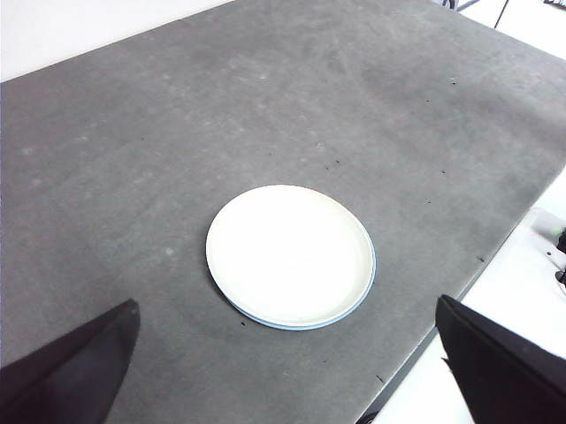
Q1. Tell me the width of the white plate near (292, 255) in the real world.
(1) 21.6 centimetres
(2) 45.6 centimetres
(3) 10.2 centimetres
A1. (1)

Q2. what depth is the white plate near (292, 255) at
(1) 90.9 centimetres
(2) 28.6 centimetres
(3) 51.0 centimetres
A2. (3)

